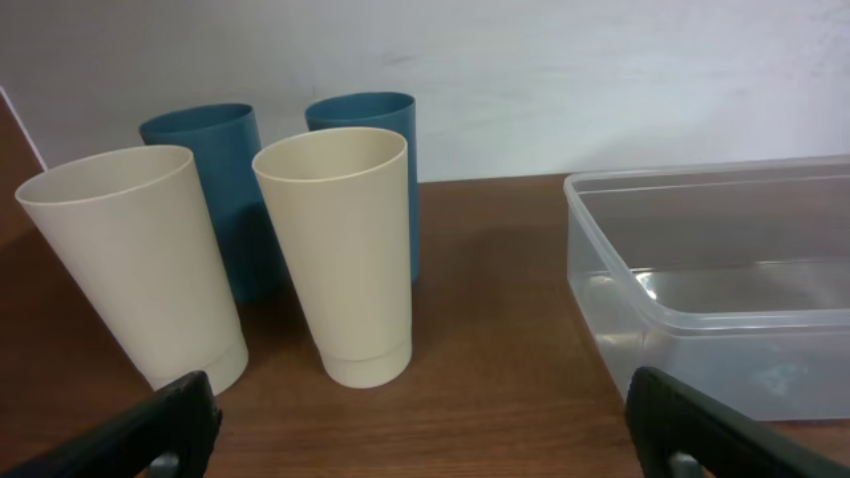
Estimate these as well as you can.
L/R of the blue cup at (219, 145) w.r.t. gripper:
left
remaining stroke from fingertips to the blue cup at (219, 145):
25.9 cm
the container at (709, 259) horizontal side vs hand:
right
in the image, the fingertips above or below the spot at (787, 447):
above
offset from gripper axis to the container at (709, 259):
right: 25.9 cm and down: 11.6 cm
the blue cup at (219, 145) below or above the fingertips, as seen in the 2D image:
above
